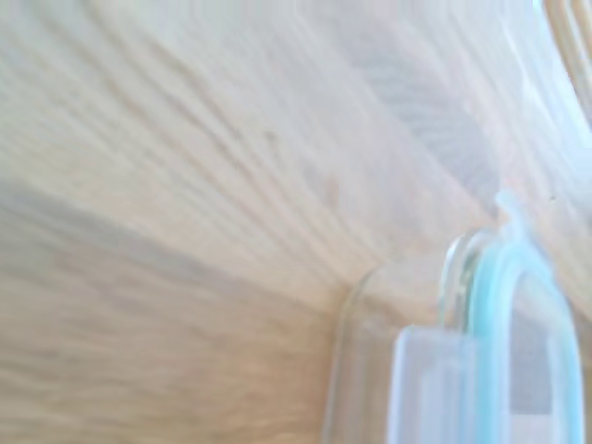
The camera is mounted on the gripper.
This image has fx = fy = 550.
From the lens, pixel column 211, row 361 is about 17.2 cm away.
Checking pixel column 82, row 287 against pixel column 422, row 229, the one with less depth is pixel column 82, row 287.
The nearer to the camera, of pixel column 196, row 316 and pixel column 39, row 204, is pixel column 39, row 204.
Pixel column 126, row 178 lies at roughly 15.3 cm from the camera.
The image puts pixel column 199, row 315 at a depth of 16.9 cm.
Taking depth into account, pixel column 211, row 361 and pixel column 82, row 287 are 4.9 cm apart.
